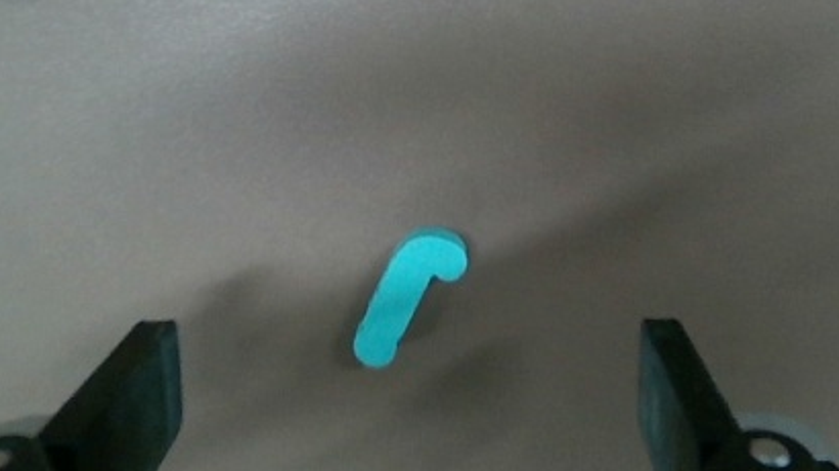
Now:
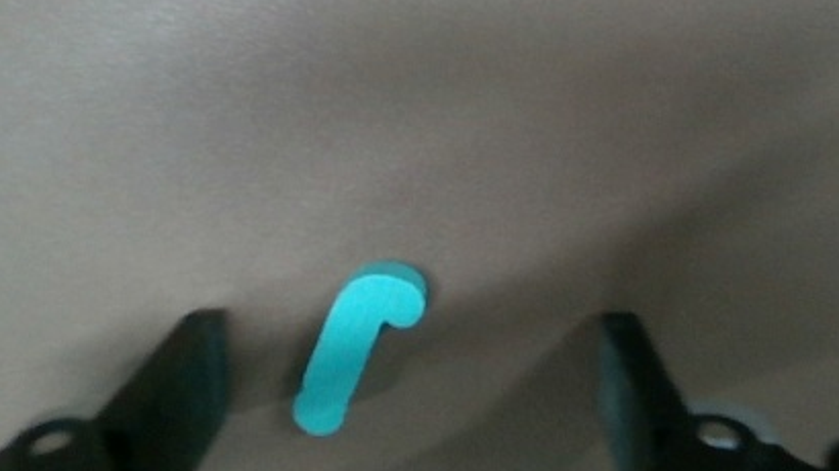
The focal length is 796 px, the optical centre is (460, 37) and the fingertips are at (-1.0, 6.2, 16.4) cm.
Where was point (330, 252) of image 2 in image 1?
[386, 219]
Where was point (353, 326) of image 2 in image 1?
[406, 278]
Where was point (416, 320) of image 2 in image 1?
[460, 275]
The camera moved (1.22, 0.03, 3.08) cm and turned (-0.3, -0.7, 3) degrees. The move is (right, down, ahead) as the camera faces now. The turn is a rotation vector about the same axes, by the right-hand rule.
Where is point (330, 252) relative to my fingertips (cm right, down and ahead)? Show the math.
Same point in image 1: (386, 219)
Lens distortion: small
Corrected for the turn = (386, 219) rotated by (0.3, 0.7, -3) degrees = (405, 218)
Disparity in x = 405 - 330 = 75 px
Pixels from centre = 405 - 460 = -55 px
Depth = (focal length * move right - pixels from centre * move ahead) / disparity = (796 * 1.22 - (-55) * 3.08) / 75 = (971.12 - (-169.4)) / 75 = 1140.52 / 75 = 15.2 cm
Right of the camera = (x - centre x) * depth / focal length = (330 - 460) * 15.2 / 796 = -2.5 cm
Down from the camera = (y - centre y) * depth / focal length = (252 - 37) * 15.2 / 796 = 4.1 cm
From the fingertips = (right, down, depth) - fingertips = (-2.5, 4.1, 15.2) - (-1.0, 6.2, 16.4) = (-1.5, -2.1, -1.2) cm
Would the fingertips close on that exact spot? no
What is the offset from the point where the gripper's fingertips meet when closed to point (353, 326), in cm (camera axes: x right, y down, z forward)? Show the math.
Same point in image 1: (406, 278)
Lens distortion: small
Corrected for the turn = (406, 278) rotated by (0.3, 0.7, -3) degrees = (428, 276)
Disparity in x = 428 - 353 = 75 px
Pixels from centre = 428 - 460 = -32 px
Depth = (focal length * move right - pixels from centre * move ahead) / disparity = (796 * 1.22 - (-32) * 3.08) / 75 = (971.12 - (-98.56)) / 75 = 1069.68 / 75 = 14.3 cm
Right of the camera = (x - centre x) * depth / focal length = (353 - 460) * 14.3 / 796 = -1.9 cm
Down from the camera = (y - centre y) * depth / focal length = (326 - 37) * 14.3 / 796 = 5.2 cm
From the fingertips = (right, down, depth) - fingertips = (-1.9, 5.2, 14.3) - (-1.0, 6.2, 16.4) = (-0.9, -1.0, -2.1) cm
Would the fingertips close on that exact spot? maybe
